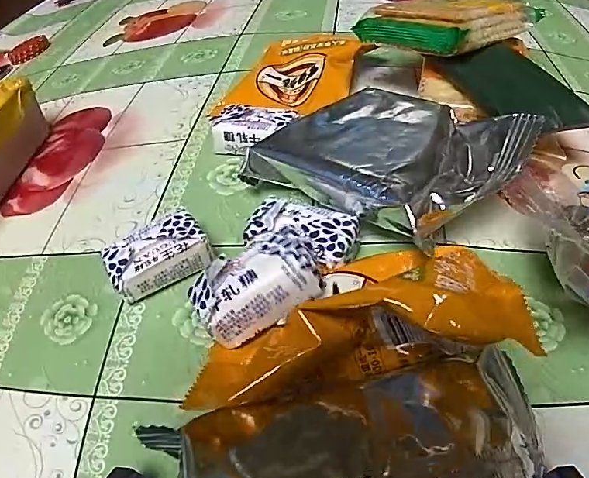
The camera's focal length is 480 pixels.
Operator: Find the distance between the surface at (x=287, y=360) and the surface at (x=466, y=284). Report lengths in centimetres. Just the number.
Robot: 4
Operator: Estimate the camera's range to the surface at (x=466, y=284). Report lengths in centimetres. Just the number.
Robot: 10
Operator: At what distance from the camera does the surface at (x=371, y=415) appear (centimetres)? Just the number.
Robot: 9
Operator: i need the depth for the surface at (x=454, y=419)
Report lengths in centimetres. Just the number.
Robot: 9
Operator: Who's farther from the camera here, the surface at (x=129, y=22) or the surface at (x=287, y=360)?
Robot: surface at (x=129, y=22)
